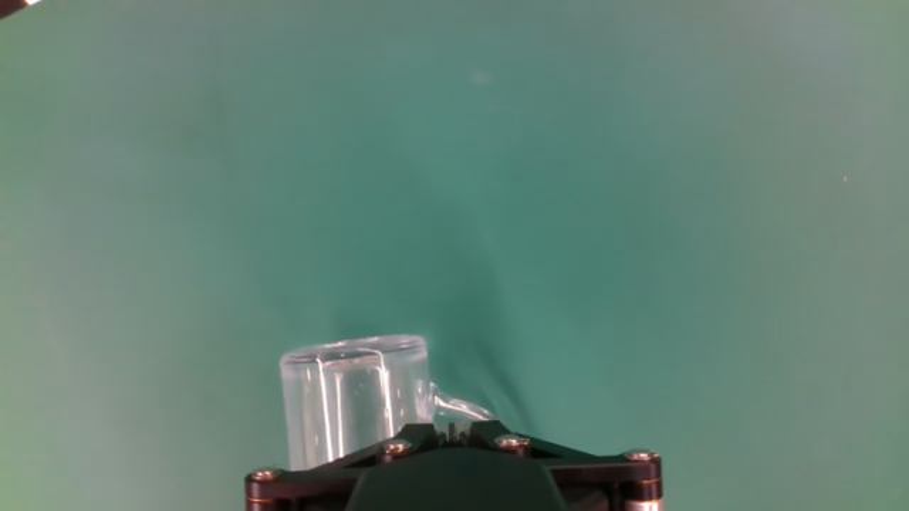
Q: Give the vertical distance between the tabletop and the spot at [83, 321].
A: 0.0 centimeters
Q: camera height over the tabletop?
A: 36.8 centimeters
